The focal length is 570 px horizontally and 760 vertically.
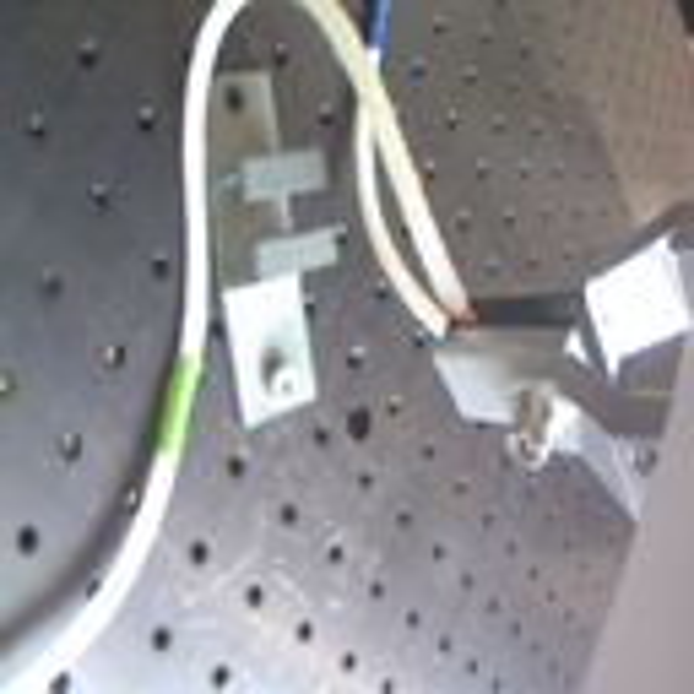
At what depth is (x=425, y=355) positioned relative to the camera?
0.238 m

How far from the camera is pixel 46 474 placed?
0.490ft

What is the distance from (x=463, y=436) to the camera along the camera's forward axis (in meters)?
0.252

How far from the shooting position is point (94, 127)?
15.9 cm

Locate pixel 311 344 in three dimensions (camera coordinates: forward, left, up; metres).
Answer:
(0.205, 0.011, 0.000)

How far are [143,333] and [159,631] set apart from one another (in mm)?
74

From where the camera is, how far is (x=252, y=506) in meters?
0.189

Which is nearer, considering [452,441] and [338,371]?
[338,371]

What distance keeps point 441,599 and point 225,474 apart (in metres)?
0.115

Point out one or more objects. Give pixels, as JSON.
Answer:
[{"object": "cable", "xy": [409, 187]}]

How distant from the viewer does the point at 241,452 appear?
7.39 inches

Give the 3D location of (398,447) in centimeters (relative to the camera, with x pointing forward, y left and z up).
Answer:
(22.9, -2.3, -3.1)

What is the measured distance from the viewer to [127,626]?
0.531 ft

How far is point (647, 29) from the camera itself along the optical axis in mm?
404

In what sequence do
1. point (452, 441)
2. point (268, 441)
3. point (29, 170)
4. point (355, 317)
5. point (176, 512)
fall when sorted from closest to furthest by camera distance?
point (29, 170), point (176, 512), point (268, 441), point (355, 317), point (452, 441)

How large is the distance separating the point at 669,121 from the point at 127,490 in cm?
46.3

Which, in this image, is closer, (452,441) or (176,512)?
(176,512)

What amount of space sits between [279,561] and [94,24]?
149 mm
